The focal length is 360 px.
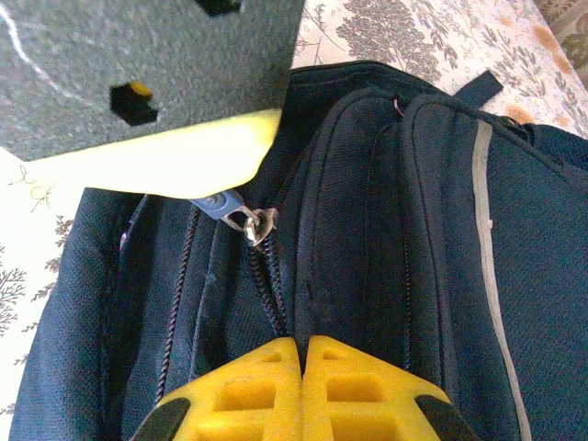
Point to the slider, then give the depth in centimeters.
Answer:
(258, 224), 10.3 centimeters

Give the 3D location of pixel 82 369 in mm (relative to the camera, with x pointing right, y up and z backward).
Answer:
(-57, -40, -95)

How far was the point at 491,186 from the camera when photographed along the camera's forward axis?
19.2 cm

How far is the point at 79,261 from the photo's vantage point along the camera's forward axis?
10.5cm

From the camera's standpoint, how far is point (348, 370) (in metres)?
0.072

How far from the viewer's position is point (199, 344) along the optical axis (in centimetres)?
9.9

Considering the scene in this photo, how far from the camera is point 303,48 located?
0.904ft

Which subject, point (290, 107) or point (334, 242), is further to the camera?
point (290, 107)

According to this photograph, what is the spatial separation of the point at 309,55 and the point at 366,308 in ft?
0.720

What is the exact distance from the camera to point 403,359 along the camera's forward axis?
4.10 inches

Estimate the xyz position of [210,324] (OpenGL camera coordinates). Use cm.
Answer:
(-2.5, -3.0, -10.2)

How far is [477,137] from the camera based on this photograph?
19.5 cm

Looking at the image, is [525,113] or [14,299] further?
[525,113]

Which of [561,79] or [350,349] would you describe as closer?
[350,349]

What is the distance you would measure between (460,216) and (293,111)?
0.092 metres

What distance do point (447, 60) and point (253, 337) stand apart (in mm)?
343

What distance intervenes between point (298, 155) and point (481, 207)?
3.94 inches

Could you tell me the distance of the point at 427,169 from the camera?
145mm
